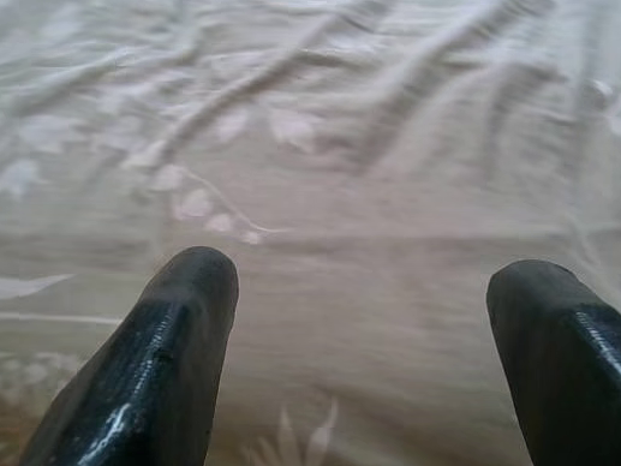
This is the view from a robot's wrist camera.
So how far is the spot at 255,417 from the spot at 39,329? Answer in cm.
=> roughly 12.6 centimeters
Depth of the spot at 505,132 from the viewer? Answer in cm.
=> That's 34.3 centimeters.
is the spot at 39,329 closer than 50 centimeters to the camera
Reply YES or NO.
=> YES
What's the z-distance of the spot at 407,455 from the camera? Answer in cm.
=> 25.4 centimeters or so.
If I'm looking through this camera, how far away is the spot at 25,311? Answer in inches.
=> Estimated at 10.5 inches.
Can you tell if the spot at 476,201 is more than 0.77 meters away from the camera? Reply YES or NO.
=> NO
